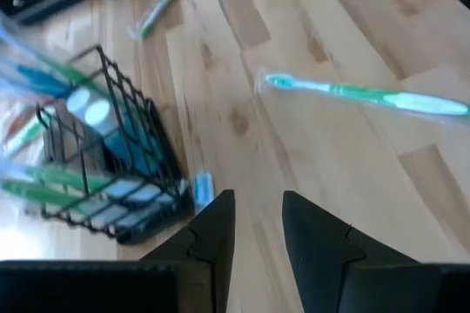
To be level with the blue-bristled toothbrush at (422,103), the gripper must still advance 15 centimeters.
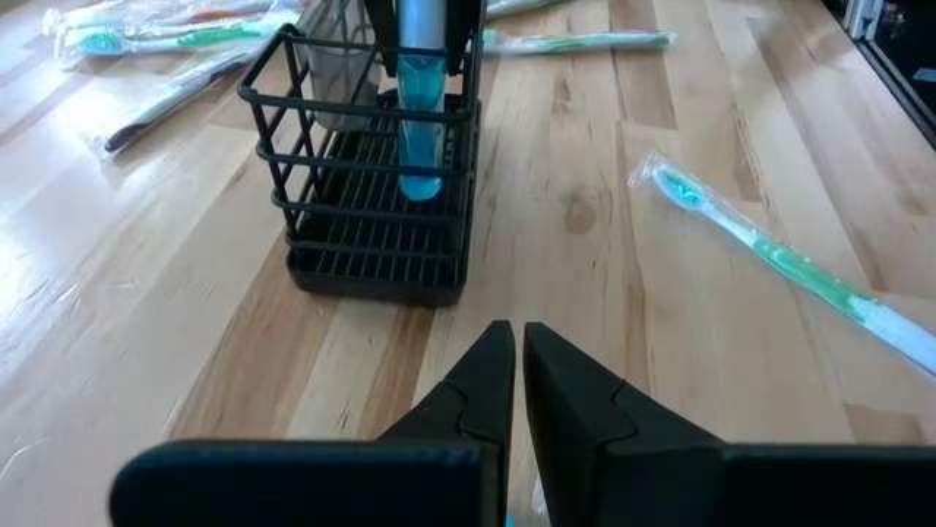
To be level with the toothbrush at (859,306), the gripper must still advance 11 centimeters.
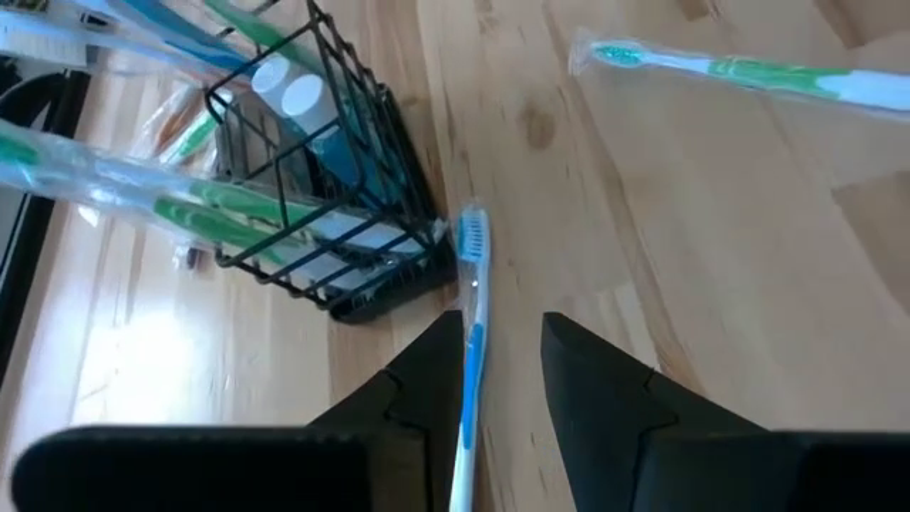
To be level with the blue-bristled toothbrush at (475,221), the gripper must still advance 15 centimeters.
